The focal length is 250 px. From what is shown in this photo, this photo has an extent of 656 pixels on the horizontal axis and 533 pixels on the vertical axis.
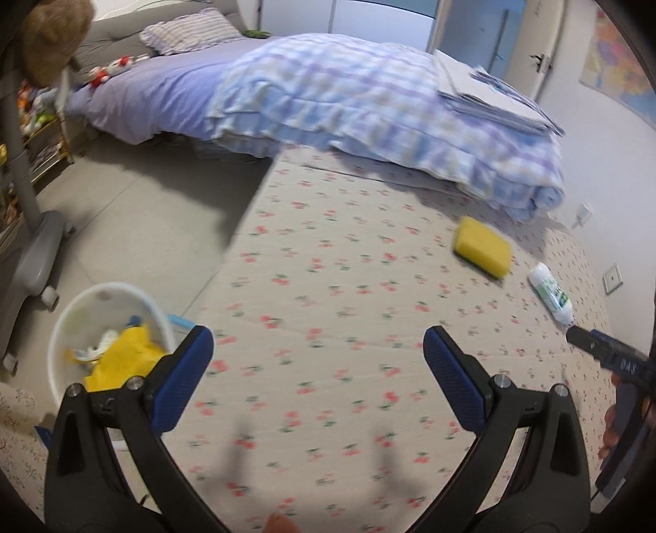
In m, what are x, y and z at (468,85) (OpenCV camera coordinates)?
(0.253, -0.291, 0.292)

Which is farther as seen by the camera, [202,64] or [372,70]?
[202,64]

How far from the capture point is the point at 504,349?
0.227 meters

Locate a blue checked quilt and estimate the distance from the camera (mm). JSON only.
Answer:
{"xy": [369, 107], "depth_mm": 333}

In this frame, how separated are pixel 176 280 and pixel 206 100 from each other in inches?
18.07

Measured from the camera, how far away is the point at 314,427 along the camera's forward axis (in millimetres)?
170

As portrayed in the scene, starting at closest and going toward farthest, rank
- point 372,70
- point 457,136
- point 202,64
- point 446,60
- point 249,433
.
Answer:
point 249,433
point 457,136
point 372,70
point 446,60
point 202,64

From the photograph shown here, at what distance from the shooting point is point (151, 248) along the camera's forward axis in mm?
607

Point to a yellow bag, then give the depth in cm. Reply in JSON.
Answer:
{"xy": [119, 360], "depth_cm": 18.1}

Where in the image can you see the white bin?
[82,324]

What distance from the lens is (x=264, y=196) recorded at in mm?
318

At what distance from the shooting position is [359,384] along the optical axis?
0.646ft

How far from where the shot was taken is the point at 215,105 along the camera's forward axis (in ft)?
1.327

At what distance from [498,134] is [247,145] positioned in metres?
0.504

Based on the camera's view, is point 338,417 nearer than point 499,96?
Yes

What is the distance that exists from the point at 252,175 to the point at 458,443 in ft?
2.956

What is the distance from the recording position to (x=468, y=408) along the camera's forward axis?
2.45 inches

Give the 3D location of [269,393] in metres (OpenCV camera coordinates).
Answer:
(-0.040, 0.111, 0.183)

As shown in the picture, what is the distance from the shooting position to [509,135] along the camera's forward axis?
11.12 inches

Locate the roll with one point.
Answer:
(552, 294)

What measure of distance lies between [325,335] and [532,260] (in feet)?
1.276

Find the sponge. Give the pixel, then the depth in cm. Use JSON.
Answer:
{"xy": [484, 251], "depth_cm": 27.5}
